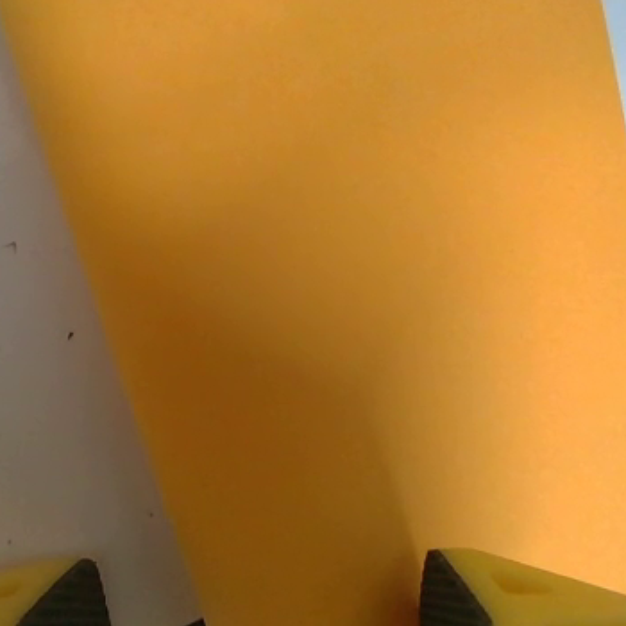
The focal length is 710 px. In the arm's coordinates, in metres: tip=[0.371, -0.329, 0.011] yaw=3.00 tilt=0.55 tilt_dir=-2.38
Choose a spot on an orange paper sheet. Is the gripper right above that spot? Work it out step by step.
Orange paper sheet: at (338, 147)
Going straight down, the gripper lands at: (255, 580)
Offset right in the picture ≈ 0.011 m
Offset up in the picture ≈ 0.057 m
Picture right, in the arm's axes = (cos(yaw), sin(yaw)) = (cos(3.00), sin(3.00)) = (-0.990, 0.141)
Picture up, in the arm's axes = (-sin(yaw), cos(yaw)) = (-0.141, -0.990)
Move = offset right · picture right + offset up · picture up = 0.011 · (-0.990, 0.141) + 0.057 · (-0.141, -0.990) = (-0.019, -0.055) m
Goal = tip + move = (0.371, -0.329) + (-0.019, -0.055) = (0.352, -0.384) m
Distance to move = √((-0.019)² + (-0.055)²) = 0.058 m
Lined up (within 0.02 m)? 0.058 ≥ 0.02, so no
